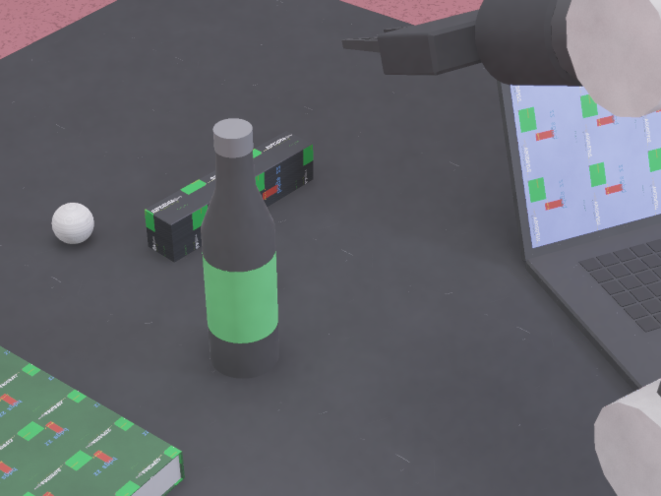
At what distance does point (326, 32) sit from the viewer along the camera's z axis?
1.607m

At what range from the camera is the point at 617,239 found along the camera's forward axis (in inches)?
48.73

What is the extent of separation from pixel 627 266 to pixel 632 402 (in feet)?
1.385

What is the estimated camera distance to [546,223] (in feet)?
3.981

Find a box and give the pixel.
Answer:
[190,204]

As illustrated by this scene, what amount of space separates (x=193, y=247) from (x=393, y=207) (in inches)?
8.30

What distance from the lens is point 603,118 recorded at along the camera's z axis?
1218 millimetres

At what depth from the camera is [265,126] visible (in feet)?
4.683

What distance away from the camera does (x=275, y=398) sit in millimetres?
1078

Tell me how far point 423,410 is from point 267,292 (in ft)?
0.536

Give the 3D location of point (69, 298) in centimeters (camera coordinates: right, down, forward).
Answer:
(-24.0, 4.7, 118.4)

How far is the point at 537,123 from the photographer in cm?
119.3

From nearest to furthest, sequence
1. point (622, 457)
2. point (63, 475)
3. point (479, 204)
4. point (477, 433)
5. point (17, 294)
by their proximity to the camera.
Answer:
1. point (622, 457)
2. point (63, 475)
3. point (477, 433)
4. point (17, 294)
5. point (479, 204)

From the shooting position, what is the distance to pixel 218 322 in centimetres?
106.7

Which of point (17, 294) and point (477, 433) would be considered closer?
point (477, 433)

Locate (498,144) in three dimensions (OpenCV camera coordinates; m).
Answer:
(0.184, -0.114, 1.399)

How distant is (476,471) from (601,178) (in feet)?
1.173

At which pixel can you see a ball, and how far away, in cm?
(73,223), 122.5 cm

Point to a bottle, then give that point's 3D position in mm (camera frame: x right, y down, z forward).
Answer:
[239, 261], at (-72, 11, 1022)

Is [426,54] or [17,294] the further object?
[17,294]
